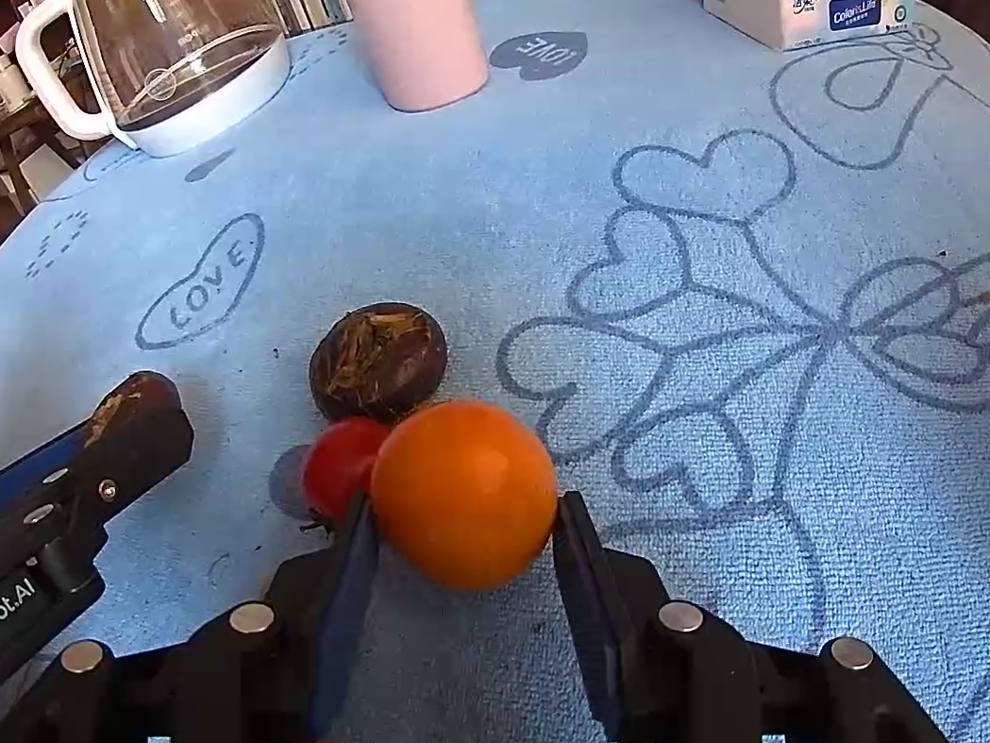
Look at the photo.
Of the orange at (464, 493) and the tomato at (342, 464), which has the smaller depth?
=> The nearer one is the orange.
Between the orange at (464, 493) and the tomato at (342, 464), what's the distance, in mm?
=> It comes to 46 millimeters.
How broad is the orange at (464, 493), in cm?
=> Roughly 3.8 centimeters.
